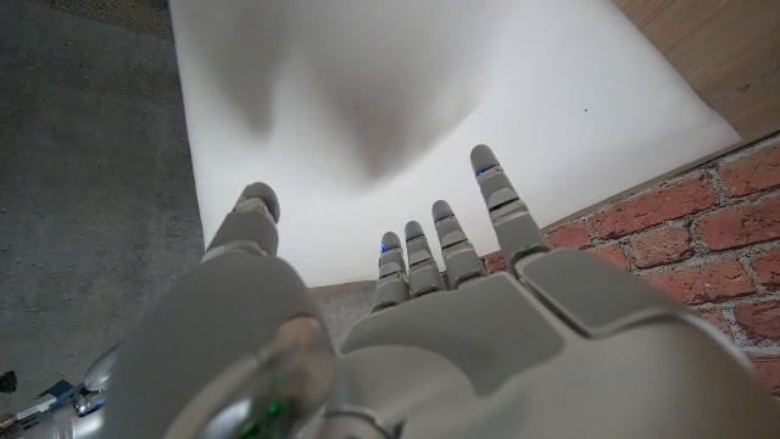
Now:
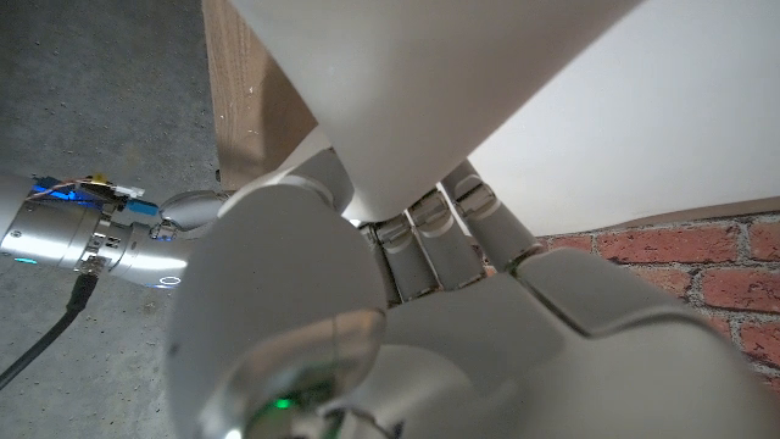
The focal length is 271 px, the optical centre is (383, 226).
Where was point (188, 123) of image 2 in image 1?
[161, 237]
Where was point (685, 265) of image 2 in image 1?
[677, 220]
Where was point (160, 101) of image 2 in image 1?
[127, 224]
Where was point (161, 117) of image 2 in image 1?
[131, 240]
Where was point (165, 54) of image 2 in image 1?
[123, 176]
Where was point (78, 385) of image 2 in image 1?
out of view
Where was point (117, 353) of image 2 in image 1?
out of view
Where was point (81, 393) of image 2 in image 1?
out of view
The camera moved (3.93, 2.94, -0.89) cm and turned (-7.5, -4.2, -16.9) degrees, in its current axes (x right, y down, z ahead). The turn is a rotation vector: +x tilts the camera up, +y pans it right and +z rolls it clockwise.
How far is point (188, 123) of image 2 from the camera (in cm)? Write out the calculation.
In image 1: (161, 237)
Lens distortion: small, but non-square pixels can throw off triangulation
Depth by eye ≈ 76.0 cm
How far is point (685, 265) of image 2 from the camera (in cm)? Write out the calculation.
In image 1: (677, 220)
Lens distortion: small
With the camera's turn undone = (677, 220) rotated by (7.5, 4.2, 16.9) degrees = (714, 279)
Shift in x = 714 - 685 = 29 px
Pixels from centre = 714 - 383 = 331 px
Depth = (focal length * move right - pixels from centre * move ahead) / shift = (271 * 3.93 - 331 * (-0.89)) / 29 = (1065.03 - (-294.59)) / 29 = 1359.62 / 29 = 46.9 cm
